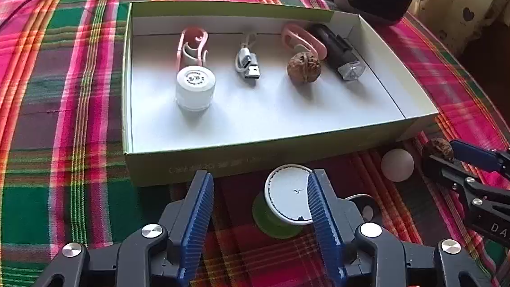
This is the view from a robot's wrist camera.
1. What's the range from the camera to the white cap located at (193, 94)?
17.5 centimetres
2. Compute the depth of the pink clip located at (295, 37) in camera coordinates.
25.0 centimetres
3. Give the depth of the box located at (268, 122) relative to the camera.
19.7 centimetres
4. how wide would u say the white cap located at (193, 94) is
2.5 centimetres
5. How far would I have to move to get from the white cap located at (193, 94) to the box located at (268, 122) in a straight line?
5.7 centimetres
